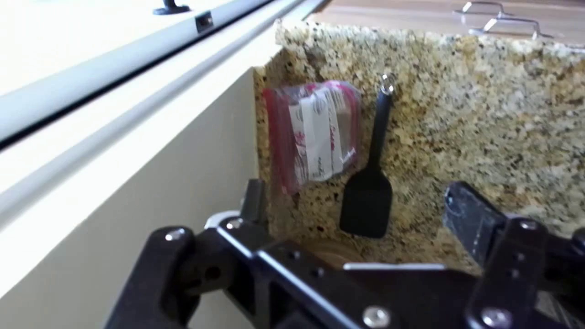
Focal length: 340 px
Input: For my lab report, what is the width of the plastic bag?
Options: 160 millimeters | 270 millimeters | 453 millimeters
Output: 160 millimeters
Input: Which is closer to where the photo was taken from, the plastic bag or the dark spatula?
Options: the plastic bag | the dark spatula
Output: the plastic bag
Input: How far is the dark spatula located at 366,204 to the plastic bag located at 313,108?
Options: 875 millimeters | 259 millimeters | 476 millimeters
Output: 259 millimeters
